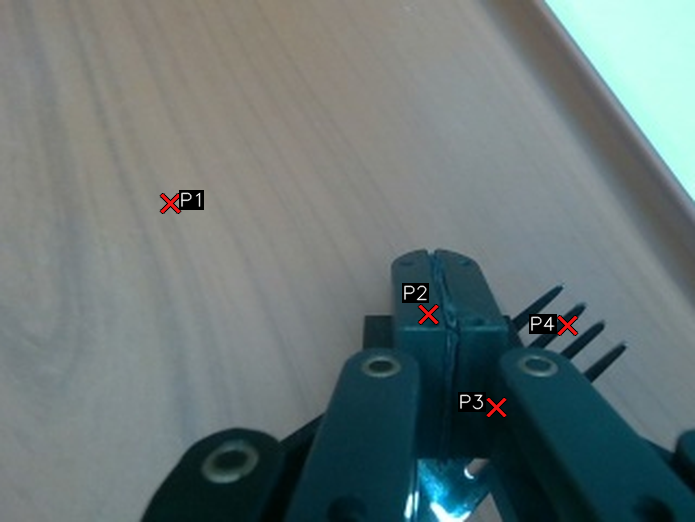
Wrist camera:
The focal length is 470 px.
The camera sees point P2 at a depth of 7.7 cm.
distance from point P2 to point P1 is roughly 7.8 cm
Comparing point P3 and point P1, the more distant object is point P1.
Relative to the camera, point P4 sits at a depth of 11.0 cm.
